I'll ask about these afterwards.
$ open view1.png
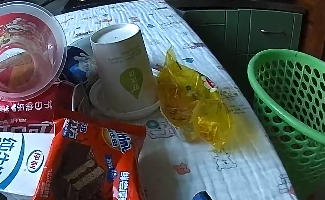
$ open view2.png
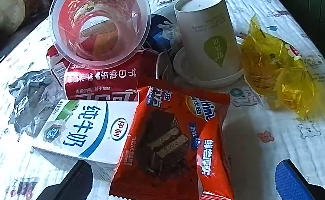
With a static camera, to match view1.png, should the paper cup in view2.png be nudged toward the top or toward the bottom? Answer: toward the bottom
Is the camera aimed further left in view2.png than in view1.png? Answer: yes
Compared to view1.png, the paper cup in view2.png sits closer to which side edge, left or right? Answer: right
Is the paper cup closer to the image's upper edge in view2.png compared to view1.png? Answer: yes
